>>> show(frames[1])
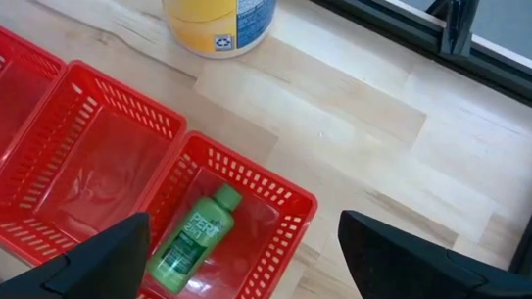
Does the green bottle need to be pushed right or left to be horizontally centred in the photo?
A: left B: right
B
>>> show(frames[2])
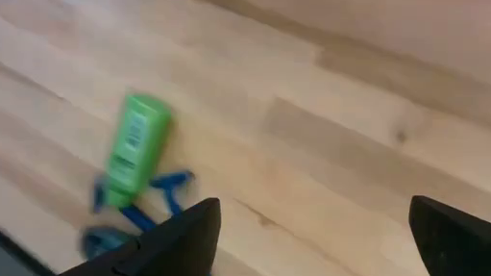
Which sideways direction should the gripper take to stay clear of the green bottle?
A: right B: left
A
